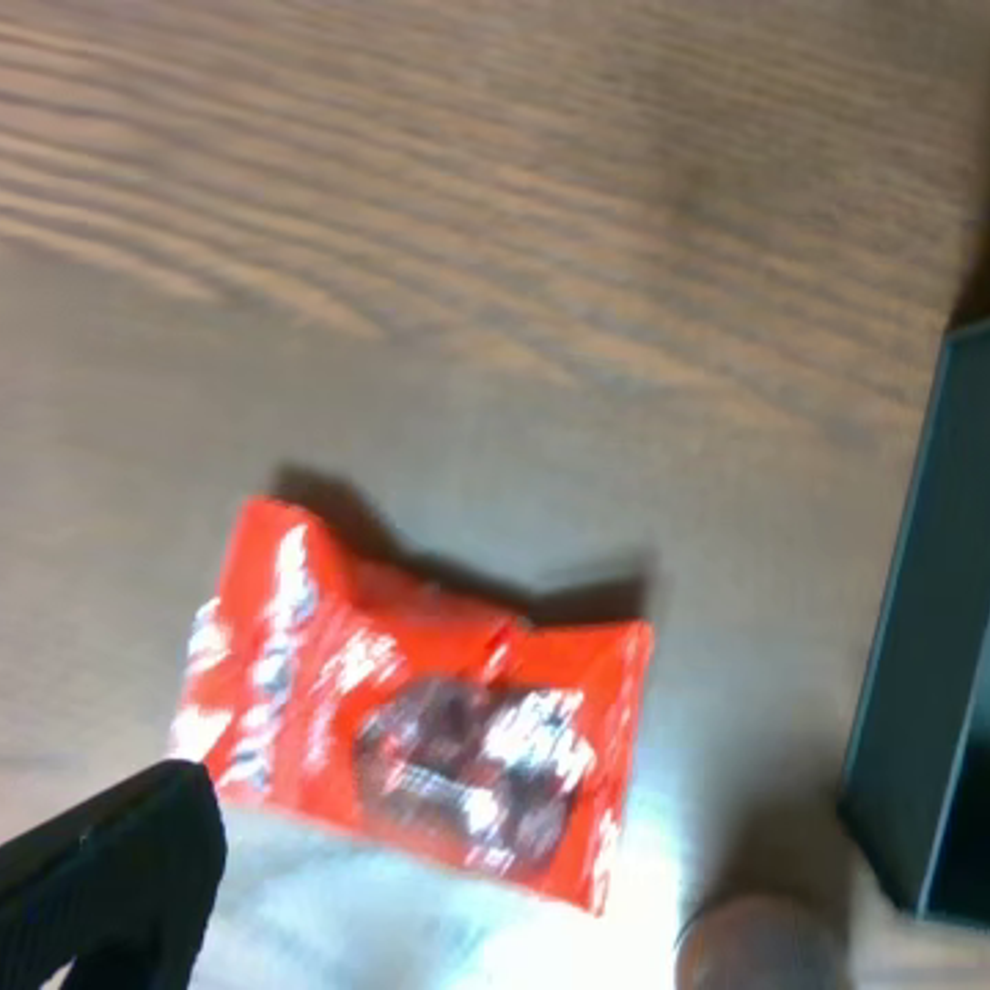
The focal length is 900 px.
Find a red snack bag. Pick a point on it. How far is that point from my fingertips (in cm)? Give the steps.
Where the fingertips would meet: at (613, 811), depth ~ 9.5 cm
Red snack bag: at (391, 716), depth ~ 29.5 cm
Ahead = object depth - fingertip depth = 29.5 - 9.5 = 20.0 cm
Right of the fingertips ~ -7.5 cm
Down from the fingertips ~ 4.0 cm
Straight-line distance = sqrt(ahead**2 + right**2 + down**2) = sqrt(20.0**2 + (-7.5)**2 + 4.0**2) = 21.7 cm
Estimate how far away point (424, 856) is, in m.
0.31
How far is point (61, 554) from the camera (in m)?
0.33
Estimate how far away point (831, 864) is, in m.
0.34
